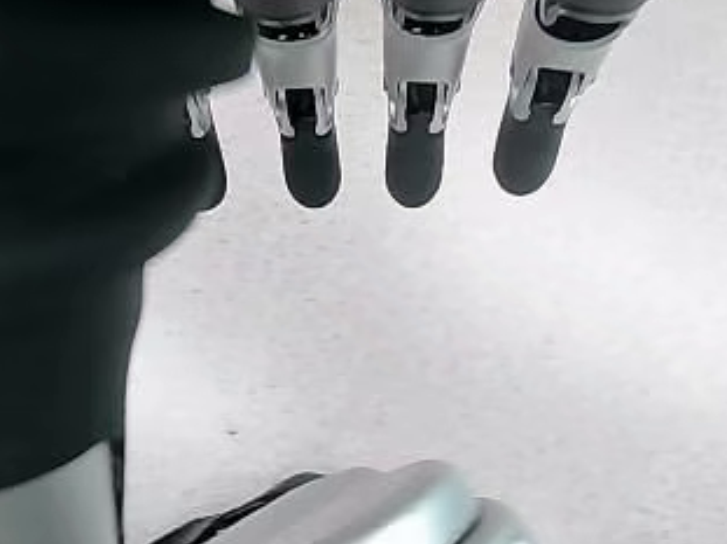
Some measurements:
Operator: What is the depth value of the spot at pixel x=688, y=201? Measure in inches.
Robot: 21.7in
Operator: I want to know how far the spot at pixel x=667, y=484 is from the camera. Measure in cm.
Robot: 50.6cm
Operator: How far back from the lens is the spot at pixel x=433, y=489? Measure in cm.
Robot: 20.4cm
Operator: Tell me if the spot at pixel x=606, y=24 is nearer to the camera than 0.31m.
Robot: Yes
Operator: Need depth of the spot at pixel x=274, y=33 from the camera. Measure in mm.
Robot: 148mm
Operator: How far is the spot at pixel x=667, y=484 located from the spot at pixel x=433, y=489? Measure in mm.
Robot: 365mm
